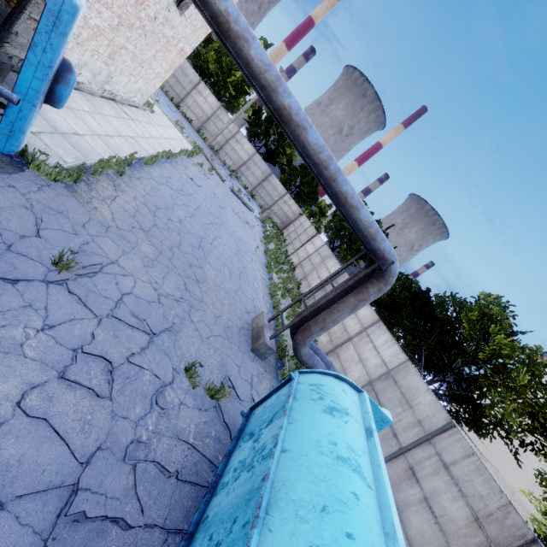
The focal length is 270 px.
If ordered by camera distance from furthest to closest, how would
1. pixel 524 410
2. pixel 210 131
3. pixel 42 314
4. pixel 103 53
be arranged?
pixel 210 131, pixel 524 410, pixel 103 53, pixel 42 314

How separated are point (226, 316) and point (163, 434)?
4.57m

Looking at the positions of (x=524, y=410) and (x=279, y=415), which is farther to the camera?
(x=524, y=410)

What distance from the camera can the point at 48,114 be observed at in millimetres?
7699

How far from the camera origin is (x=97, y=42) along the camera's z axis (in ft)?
31.1

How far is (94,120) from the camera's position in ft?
32.8

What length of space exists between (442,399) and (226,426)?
36.1 ft

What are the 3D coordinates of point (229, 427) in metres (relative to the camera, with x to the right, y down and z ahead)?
(-0.93, 3.25, 5.76)

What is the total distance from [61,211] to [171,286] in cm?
289

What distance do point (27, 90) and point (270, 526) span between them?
6.66 metres

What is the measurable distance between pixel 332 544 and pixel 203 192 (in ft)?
53.4

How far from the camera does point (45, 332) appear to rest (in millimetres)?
4020

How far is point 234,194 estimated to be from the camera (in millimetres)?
24297

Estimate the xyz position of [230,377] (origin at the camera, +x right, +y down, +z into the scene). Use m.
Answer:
(-1.08, 2.61, 6.87)

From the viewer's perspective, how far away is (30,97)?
14.3 ft

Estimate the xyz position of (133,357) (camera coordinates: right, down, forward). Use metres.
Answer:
(-2.49, 1.50, 4.87)

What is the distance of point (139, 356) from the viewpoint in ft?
16.4

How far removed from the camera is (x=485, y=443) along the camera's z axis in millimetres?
57094

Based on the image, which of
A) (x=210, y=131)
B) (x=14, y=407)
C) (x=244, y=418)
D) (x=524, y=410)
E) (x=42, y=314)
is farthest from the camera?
(x=210, y=131)

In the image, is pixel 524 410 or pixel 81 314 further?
pixel 524 410

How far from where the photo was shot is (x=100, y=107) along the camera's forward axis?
11258 mm

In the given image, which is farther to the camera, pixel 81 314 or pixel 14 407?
pixel 81 314

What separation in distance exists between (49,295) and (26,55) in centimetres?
356
